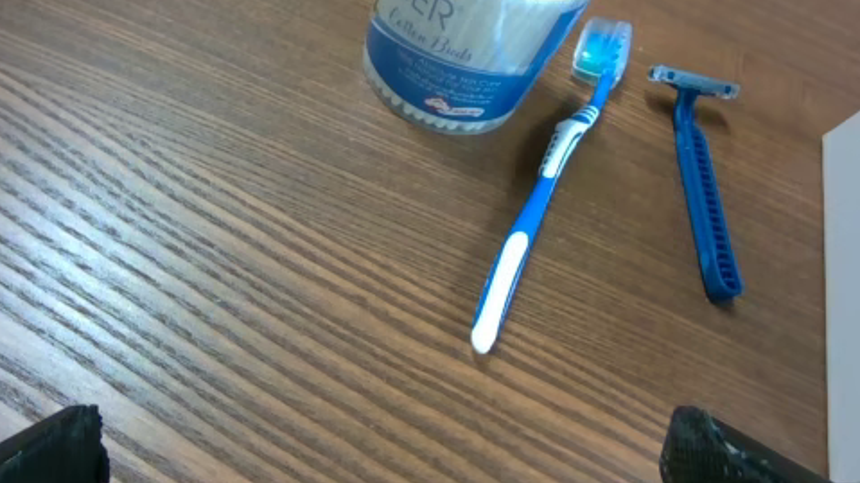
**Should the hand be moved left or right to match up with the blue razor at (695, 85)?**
The blue razor at (695, 85)? right.

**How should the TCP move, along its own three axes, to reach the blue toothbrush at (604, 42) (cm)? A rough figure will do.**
The fingertips will meet the blue toothbrush at (604, 42) after a gripper-frame move of 11 cm right, 3 cm up and 22 cm forward.

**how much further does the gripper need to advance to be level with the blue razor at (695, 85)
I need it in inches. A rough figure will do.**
Still 8 in.

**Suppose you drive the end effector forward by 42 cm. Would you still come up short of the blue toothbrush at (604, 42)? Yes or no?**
No

